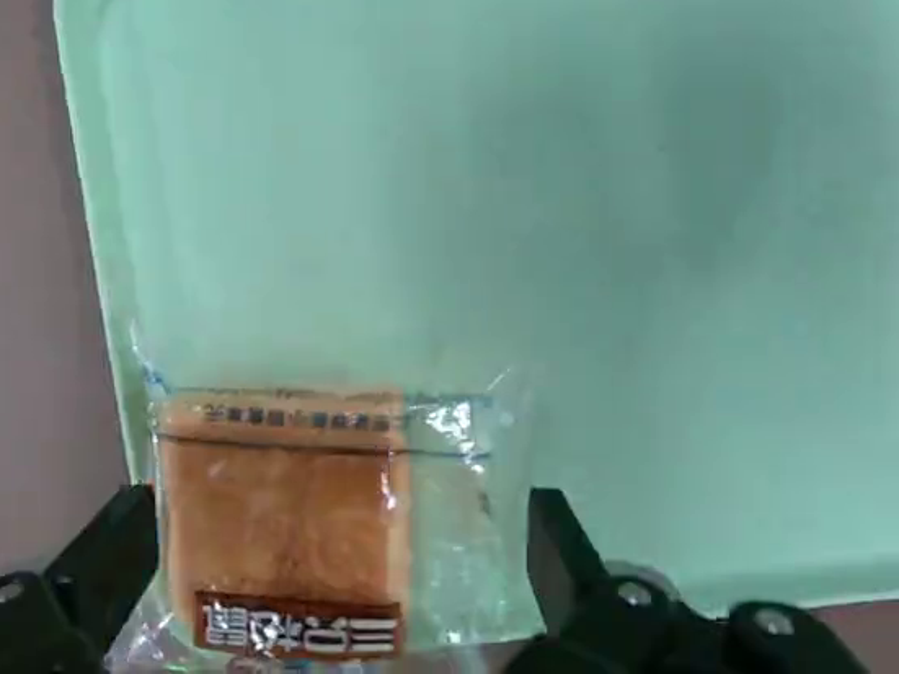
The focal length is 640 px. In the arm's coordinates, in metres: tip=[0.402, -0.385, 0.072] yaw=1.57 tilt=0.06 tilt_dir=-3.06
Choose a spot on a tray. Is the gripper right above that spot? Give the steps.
Tray: pixel (439, 136)
Where the gripper would land: (353, 458)
Offset right in the picture ≈ 0.028 m
Offset up in the picture ≈ 0.099 m
Picture right, in the arm's axes = (cos(yaw), sin(yaw)) = (cos(1.57), sin(1.57)) = (0.001, 1.000)
Picture up, in the arm's axes = (-sin(yaw), cos(yaw)) = (-1.000, 0.001)
Move = offset right × picture right + offset up × picture up = 0.028 × (0.001, 1.000) + 0.099 × (-1.000, 0.001) = (-0.099, 0.028) m
Target = tip + move = (0.402, -0.385) + (-0.099, 0.028) = (0.303, -0.357) m
Length of the move = √((-0.099)² + 0.028²) = 0.103 m
Lined up (within 0.02 m)? 0.103 ≥ 0.02, so no
